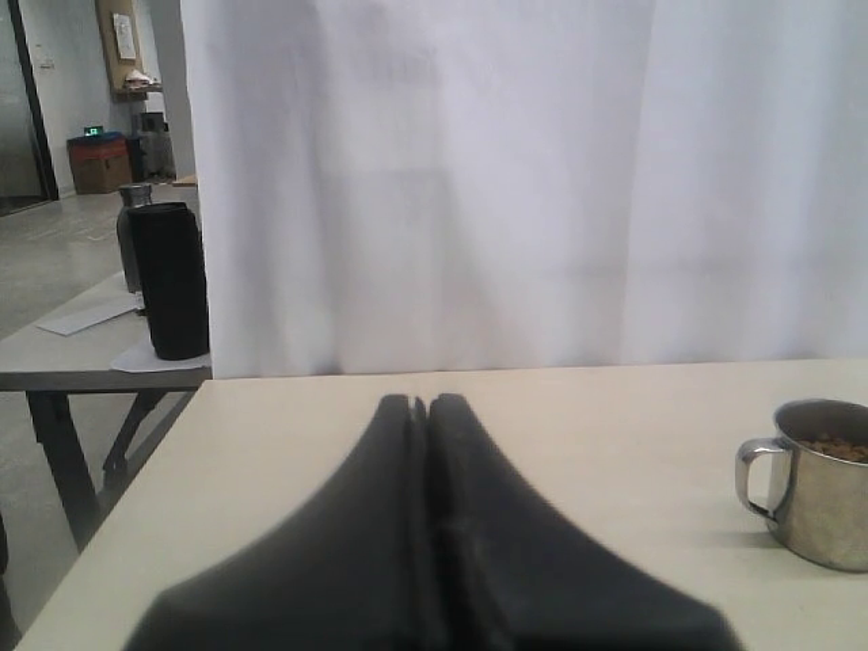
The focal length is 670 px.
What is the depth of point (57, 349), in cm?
86.9
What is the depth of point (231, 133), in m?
0.647
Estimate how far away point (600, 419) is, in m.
0.606
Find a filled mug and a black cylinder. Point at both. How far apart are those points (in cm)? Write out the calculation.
Filled mug: at (819, 483), depth ≈ 40.0 cm
Black cylinder: at (170, 278), depth ≈ 78.2 cm
Offset in the image plane ≈ 55.0 cm
Depth offset = 78.2 - 40.0 = 38.2 cm
Straight-line distance = √(offset in the image plane² + depth offset²) = √(55.0² + 38.2²) = 67.0 cm
